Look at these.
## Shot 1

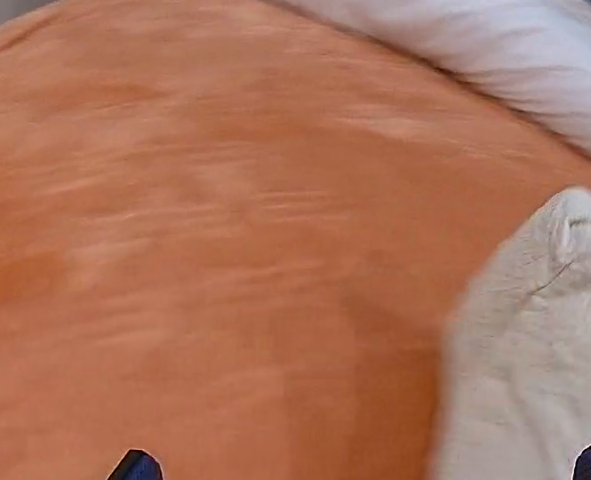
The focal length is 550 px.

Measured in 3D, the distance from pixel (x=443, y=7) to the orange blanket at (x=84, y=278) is 79.1 cm.
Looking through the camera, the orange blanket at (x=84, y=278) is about 37.7 cm away.
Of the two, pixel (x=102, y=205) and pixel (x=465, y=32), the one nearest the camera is pixel (x=102, y=205).
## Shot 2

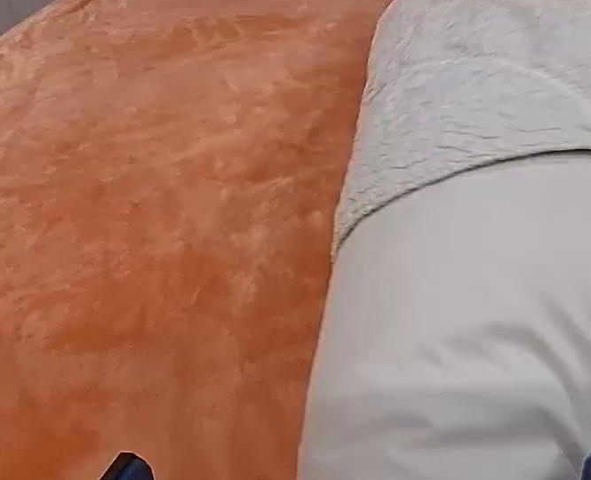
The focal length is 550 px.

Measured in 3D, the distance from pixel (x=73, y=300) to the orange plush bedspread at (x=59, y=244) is 4.1 cm.
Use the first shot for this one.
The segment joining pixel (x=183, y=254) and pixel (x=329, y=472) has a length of 20.3 cm.
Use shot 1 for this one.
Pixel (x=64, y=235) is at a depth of 40.1 cm.
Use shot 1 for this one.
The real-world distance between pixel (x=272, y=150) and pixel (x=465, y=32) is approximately 52.9 cm.
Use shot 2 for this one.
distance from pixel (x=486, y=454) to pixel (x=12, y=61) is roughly 47.2 cm
